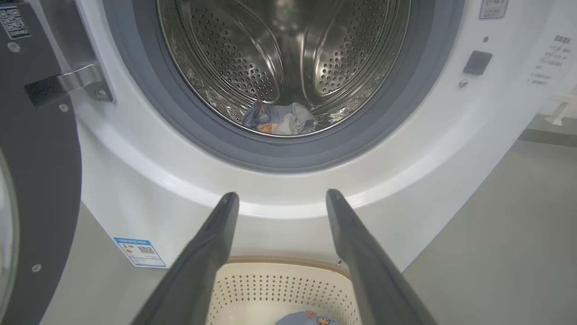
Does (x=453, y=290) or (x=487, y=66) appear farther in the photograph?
(x=453, y=290)

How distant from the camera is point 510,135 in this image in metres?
0.252

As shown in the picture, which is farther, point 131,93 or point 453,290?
point 453,290

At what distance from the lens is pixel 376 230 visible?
369mm

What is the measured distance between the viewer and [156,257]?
41.8cm

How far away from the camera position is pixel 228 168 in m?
0.307

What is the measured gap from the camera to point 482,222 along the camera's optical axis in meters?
0.633

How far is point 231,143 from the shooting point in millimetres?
289

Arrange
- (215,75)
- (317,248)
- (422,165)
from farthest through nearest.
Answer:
(215,75) > (317,248) > (422,165)

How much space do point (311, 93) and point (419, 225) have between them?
0.380 metres

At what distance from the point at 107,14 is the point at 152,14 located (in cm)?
4.4

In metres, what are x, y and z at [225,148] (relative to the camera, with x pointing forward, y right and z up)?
(0.288, -0.081, 0.012)

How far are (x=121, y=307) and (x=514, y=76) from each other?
2.267 feet

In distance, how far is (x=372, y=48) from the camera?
0.511 meters

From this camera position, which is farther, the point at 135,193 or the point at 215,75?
the point at 215,75

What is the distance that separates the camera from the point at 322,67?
0.532 m

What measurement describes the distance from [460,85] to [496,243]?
605 mm

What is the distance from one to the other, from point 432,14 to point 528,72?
0.117m

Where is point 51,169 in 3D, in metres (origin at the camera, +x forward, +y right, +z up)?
(0.186, -0.209, -0.010)

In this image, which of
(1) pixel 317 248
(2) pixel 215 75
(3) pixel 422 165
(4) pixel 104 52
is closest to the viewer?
(4) pixel 104 52

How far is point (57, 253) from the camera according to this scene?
0.200m

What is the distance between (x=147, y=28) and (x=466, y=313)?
0.719 meters

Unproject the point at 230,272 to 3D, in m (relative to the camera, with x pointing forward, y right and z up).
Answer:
(0.376, -0.097, -0.196)
